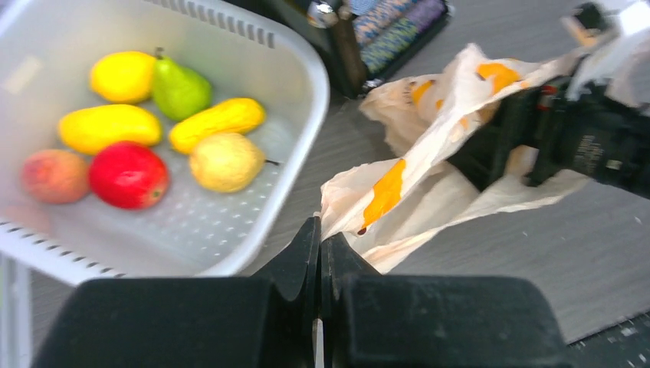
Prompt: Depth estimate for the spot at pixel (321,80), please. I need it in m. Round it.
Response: 0.32

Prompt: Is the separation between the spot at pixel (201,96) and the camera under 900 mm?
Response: Yes.

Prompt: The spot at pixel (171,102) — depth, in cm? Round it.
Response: 40

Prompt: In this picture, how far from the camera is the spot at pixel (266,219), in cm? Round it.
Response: 27

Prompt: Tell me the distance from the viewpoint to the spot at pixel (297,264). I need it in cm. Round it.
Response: 9

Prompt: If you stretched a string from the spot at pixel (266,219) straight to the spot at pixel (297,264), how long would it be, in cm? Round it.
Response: 19

